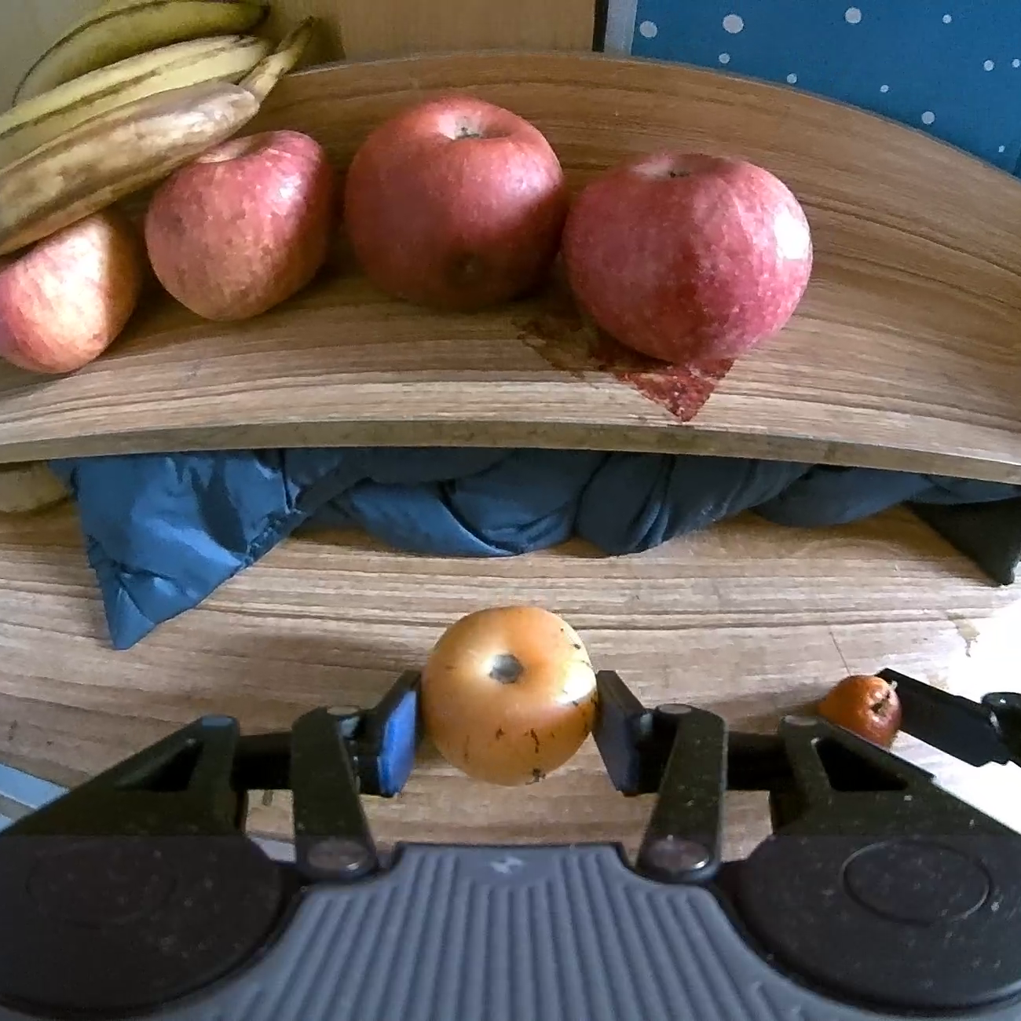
Which is smaller in real life, the apples or the yellow-orange fruit seen at column 506, row 695?
[A] the apples
[B] the yellow-orange fruit
B
Which way, up or down in the image, would the apples have to slide to end up at the yellow-orange fruit seen at column 506, row 695?
[A] up
[B] down
B
